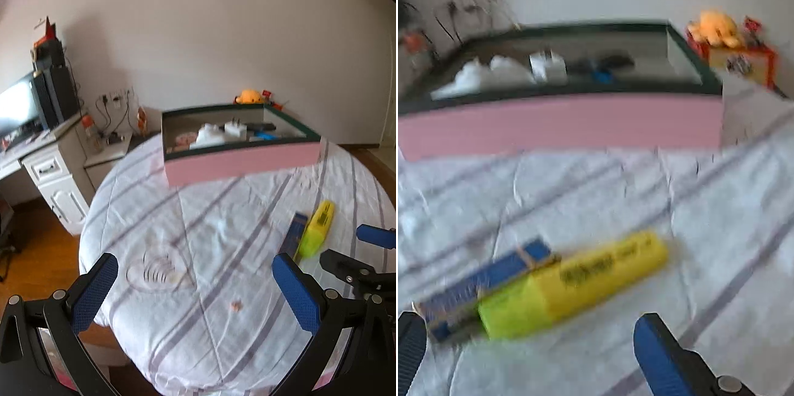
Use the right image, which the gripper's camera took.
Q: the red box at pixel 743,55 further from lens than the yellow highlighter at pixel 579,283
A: Yes.
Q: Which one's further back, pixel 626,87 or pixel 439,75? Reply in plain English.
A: Between pixel 626,87 and pixel 439,75, the more distant from the lens is pixel 439,75.
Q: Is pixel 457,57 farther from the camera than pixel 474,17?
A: No.
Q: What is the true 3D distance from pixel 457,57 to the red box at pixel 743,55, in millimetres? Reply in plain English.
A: Straight-line distance, pixel 457,57 to the red box at pixel 743,55: 1074 millimetres.
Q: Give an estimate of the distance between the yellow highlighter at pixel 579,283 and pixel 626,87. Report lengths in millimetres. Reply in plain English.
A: Measured in 3D, the distance from the yellow highlighter at pixel 579,283 to pixel 626,87 is 145 millimetres.
